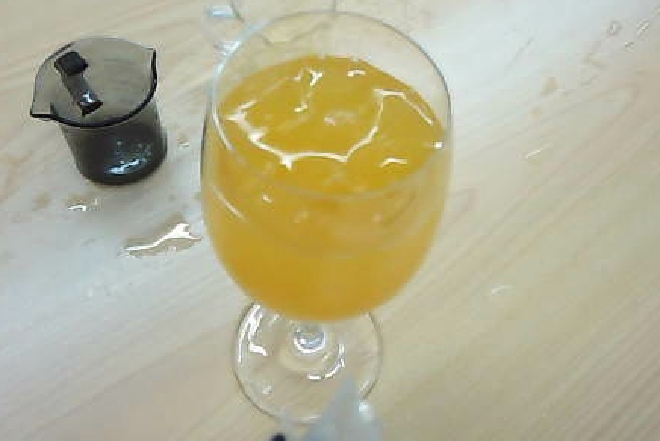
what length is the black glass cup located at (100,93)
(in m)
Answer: Looks like 0.078 m.
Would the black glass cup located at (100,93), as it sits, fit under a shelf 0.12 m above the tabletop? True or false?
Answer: True.
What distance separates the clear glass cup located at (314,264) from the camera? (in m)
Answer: Somewhere near 0.185 m.
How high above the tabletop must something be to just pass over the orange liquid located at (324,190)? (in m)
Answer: It reaches 0.198 m.
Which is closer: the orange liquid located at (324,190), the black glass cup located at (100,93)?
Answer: I'd say the orange liquid.
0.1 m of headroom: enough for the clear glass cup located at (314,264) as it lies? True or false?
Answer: False.
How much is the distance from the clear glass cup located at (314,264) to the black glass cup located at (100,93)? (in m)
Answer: The distance is about 0.257 m.
